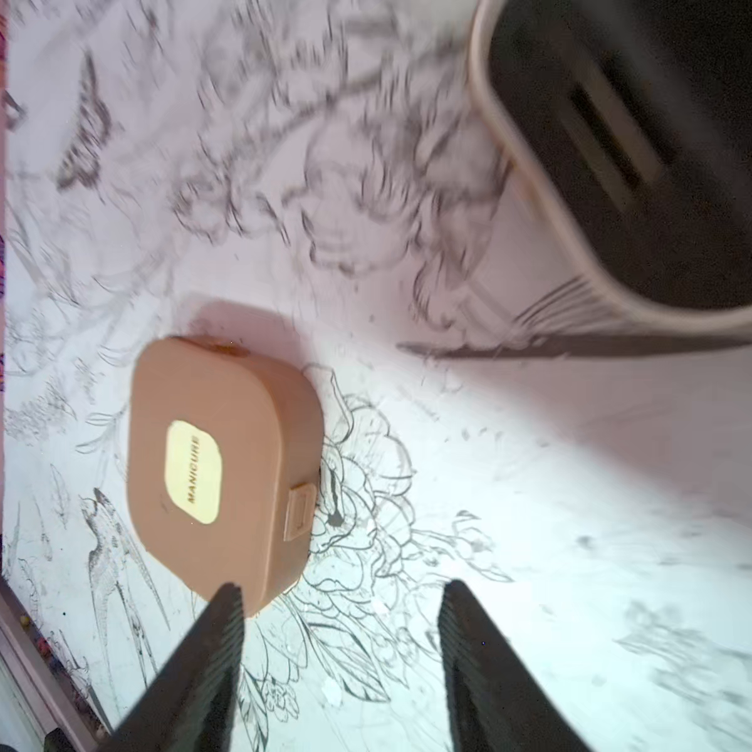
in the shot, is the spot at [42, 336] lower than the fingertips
no
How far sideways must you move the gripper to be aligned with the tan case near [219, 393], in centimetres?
left: 5.3 centimeters
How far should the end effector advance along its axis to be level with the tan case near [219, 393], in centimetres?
approx. 9.3 centimeters
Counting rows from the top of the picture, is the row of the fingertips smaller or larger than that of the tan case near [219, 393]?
larger
